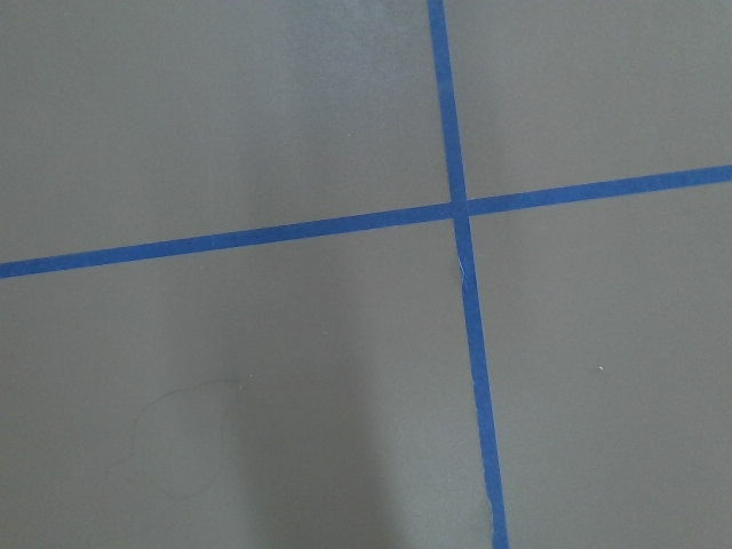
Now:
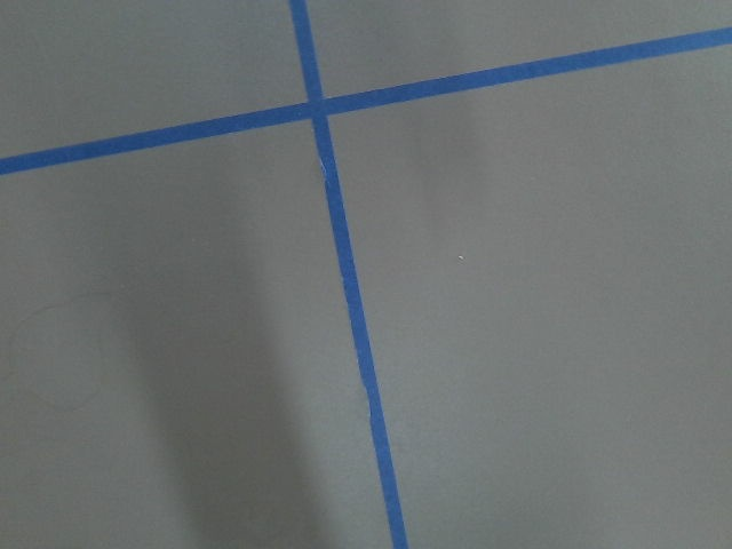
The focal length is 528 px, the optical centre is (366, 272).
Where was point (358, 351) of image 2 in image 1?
[485, 460]
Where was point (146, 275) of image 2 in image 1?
[276, 363]
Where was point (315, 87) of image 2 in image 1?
[459, 188]
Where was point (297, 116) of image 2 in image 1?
[440, 215]
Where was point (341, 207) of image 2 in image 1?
[477, 309]
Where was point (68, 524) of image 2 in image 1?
out of view
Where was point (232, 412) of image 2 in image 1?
[348, 513]
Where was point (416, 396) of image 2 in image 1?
[545, 515]
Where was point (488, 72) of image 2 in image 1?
[638, 182]
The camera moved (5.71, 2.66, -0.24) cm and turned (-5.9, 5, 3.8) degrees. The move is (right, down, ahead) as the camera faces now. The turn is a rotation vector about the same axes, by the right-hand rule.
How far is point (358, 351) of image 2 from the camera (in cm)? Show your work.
Same point in image 1: (485, 460)
Lens distortion: small
Without the rotation = (485, 460) rotated by (5.9, -5, -3.8) degrees = (444, 392)
Disparity in x = 444 - 358 = 86 px
Pixels from centre = 444 - 366 = 78 px
Depth = (focal length × move right - pixels from centre × move ahead) / disparity = (528 × 5.71 - 78 × (-0.24)) / 86 = (3014.88 - (-18.72)) / 86 = 3033.6 / 86 = 35.3 cm
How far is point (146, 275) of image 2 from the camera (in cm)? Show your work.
Same point in image 1: (276, 363)
Lens distortion: small
Without the rotation = (276, 363) rotated by (5.9, -5, -3.8) degrees = (234, 316)
Disparity in x = 234 - 146 = 88 px
Pixels from centre = 234 - 366 = -132 px
Depth = (focal length × move right - pixels from centre × move ahead) / disparity = (528 × 5.71 - (-132) × (-0.24)) / 88 = (3014.88 - 31.68) / 88 = 2983.2 / 88 = 33.9 cm
